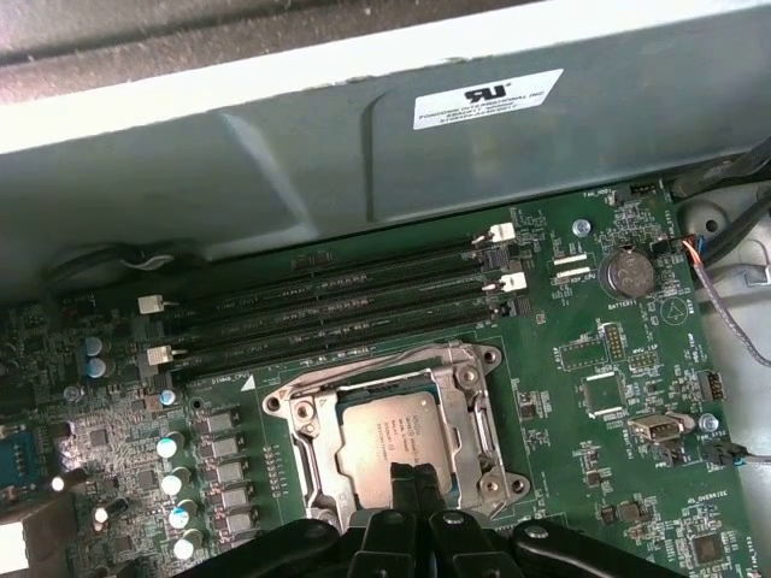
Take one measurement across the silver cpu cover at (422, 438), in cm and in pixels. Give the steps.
Actual span ≈ 8.2 cm
Edges: (298, 466), (493, 423)
Span in pixels = √((493 - 298)² + (466 - 423)²) = 200 px
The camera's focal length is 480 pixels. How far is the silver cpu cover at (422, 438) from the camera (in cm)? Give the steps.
Distance from the camera = focal length · actual span / span in pixels = 480 · 8.2 / 200 = 19.7 cm
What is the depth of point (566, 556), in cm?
9.6
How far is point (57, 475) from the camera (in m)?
0.198
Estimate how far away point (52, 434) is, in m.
0.198
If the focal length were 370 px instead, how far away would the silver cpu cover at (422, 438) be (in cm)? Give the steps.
Distance from the camera = focal length · actual span / span in pixels = 370 · 8.2 / 200 = 15.2 cm
